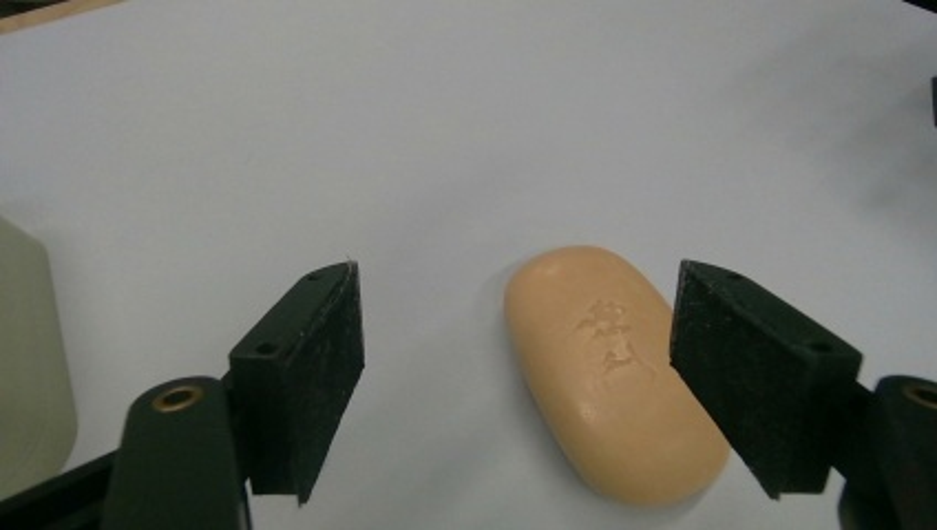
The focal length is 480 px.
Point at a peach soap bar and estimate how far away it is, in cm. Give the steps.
Location: (608, 383)
Endpoints: (556, 250), (665, 504)
Span in the image = √((665 - 556)² + (504 - 250)²) = 276 px
True span ≈ 8.9 cm
Distance = focal length · true span / span in the image = 480 · 8.9 / 276 = 15.5 cm
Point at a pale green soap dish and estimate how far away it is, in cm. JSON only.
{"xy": [27, 365], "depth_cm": 15.7}
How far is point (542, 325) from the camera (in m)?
0.161
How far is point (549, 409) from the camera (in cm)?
15.1
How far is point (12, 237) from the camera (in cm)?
18.4
